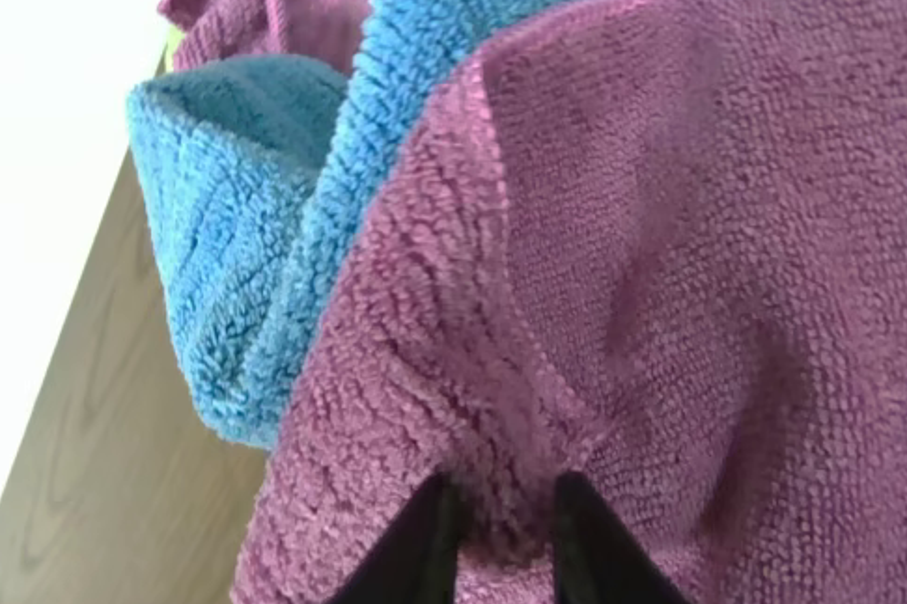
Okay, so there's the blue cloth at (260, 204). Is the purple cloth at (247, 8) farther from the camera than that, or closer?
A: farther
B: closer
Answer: A: farther
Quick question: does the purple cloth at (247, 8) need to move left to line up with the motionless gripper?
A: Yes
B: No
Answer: B: No
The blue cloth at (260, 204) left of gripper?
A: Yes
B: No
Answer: A: Yes
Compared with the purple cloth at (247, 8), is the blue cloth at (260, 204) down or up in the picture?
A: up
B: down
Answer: B: down
